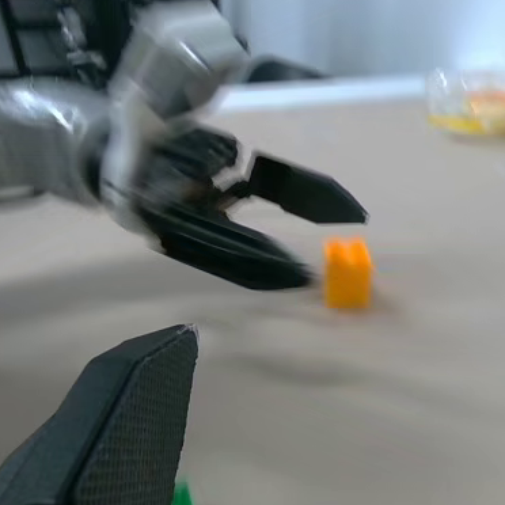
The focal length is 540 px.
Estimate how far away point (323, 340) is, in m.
0.344
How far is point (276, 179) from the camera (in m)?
0.312
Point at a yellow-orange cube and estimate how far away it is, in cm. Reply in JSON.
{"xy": [348, 259], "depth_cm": 35.1}
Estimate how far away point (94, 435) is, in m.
0.062
